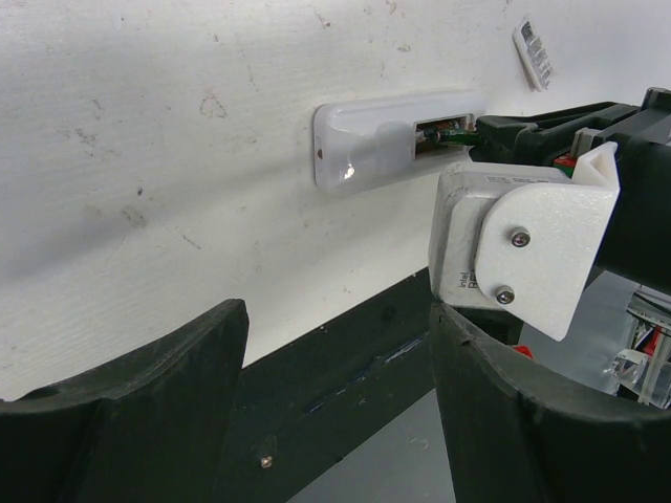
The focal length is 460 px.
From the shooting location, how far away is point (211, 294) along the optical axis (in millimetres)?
238

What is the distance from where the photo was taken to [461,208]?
126 mm

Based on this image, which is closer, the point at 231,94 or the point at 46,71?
the point at 46,71

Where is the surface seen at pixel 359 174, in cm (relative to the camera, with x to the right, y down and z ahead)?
(1.3, -4.2, 24.7)

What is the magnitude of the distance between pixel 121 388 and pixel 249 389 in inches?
8.20

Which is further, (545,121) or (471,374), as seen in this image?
(545,121)

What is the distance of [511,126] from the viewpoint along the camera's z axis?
0.225m

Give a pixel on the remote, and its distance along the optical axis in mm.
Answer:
(373,147), 244 mm

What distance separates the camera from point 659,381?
0.776 metres

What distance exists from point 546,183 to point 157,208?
0.161 m

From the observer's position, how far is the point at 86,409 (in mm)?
63

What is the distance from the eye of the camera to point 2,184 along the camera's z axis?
0.168m

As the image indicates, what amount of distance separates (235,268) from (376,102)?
0.119m

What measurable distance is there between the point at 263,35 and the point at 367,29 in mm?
63

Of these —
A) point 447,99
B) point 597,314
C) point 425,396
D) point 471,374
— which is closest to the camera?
point 471,374

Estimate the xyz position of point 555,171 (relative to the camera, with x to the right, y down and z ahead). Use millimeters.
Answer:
(69, -25, 140)

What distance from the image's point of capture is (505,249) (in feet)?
0.416

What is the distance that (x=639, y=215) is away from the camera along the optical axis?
16.7 centimetres
